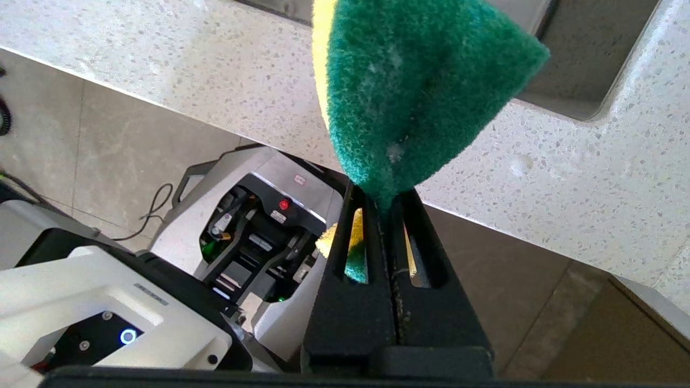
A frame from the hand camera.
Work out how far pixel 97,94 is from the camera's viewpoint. 136.7 centimeters
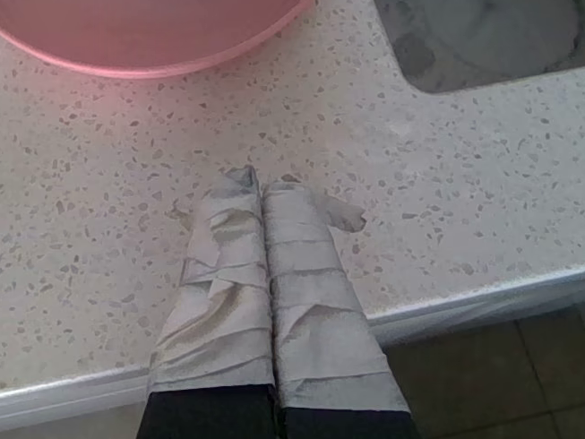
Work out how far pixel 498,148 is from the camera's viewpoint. 29.5 centimeters
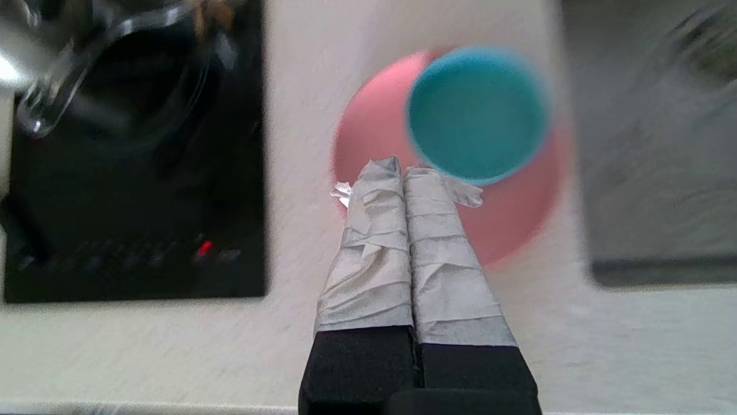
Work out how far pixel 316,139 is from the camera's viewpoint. 43.0 centimeters
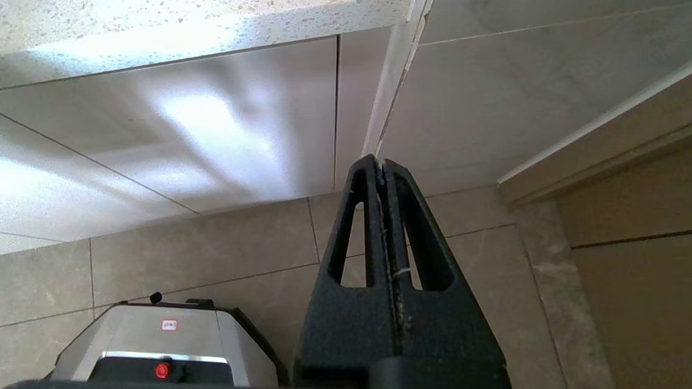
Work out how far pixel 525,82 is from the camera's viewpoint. 52.2 centimeters
